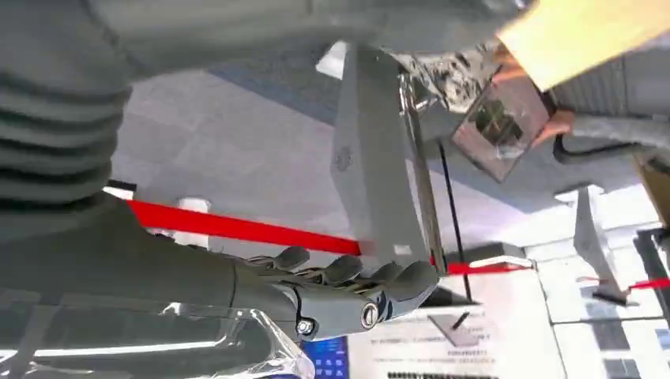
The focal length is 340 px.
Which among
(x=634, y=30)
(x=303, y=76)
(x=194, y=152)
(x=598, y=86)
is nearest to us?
(x=634, y=30)

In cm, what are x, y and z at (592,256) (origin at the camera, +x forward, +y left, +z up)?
(259.7, -197.5, -49.5)

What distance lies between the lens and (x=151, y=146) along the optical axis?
1.927 meters

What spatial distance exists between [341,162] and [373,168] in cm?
14.7

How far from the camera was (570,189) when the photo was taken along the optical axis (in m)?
2.824

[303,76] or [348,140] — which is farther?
[303,76]

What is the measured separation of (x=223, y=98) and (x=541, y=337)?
13.794 feet

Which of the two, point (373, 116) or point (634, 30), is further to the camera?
point (373, 116)

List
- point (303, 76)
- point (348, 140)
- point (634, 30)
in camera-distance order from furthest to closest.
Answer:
point (303, 76) → point (348, 140) → point (634, 30)

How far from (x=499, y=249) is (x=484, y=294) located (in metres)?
0.575

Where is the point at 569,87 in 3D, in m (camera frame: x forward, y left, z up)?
(0.779, -0.538, 0.241)

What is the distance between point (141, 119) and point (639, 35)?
1.862 meters

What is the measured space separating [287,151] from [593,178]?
238.7 cm

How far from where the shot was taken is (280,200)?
2.763m

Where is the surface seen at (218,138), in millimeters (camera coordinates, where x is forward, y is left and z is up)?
(1900, 652, 297)

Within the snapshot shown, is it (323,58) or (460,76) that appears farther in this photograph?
(323,58)

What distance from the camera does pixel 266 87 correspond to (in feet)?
5.104

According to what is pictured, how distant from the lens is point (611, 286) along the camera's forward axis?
2.431 meters

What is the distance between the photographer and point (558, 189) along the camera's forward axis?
9.140ft

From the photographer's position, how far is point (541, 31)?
414mm

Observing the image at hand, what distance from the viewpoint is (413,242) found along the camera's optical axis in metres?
1.008

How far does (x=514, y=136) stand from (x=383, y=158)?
413 millimetres

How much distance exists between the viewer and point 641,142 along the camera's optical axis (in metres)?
0.776
